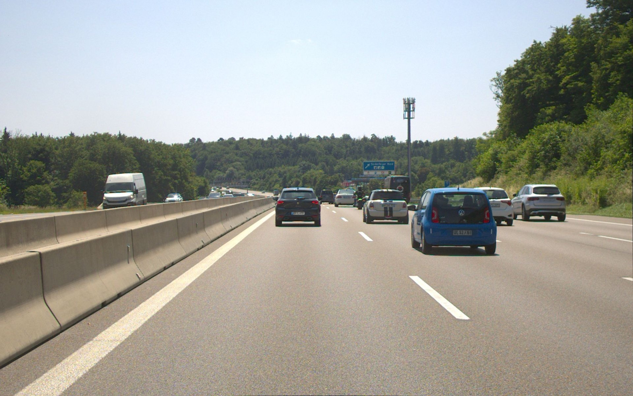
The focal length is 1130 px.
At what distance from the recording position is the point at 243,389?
8454 millimetres

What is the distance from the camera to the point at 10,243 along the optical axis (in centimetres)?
1887

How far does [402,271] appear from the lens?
65.2 ft

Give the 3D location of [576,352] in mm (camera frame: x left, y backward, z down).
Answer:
(-2412, -10388, 1450)

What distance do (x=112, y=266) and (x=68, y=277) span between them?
2670 millimetres

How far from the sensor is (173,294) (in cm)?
1565

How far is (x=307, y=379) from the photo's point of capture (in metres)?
8.80

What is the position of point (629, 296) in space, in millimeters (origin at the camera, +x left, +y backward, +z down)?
(-4354, -15624, 1410)

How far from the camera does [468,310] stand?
13.7m

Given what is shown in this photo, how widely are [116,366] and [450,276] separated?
33.1ft

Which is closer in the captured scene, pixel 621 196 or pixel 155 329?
pixel 155 329

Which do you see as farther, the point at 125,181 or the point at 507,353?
the point at 125,181

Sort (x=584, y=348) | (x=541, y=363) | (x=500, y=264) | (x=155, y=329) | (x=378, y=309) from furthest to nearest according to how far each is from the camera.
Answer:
(x=500, y=264) → (x=378, y=309) → (x=155, y=329) → (x=584, y=348) → (x=541, y=363)

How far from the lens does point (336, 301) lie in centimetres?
1483

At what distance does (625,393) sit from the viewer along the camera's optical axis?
27.1 ft

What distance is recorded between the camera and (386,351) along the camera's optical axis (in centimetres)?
1042

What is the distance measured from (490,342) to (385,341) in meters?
1.02

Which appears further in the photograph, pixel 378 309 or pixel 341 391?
pixel 378 309

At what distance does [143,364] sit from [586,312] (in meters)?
6.22

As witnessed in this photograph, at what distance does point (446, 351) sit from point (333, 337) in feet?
4.61

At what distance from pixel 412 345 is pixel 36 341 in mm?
3510

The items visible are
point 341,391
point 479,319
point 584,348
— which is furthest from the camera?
point 479,319

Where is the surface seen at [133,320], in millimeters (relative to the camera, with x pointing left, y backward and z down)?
(2024, -12654, 1409)
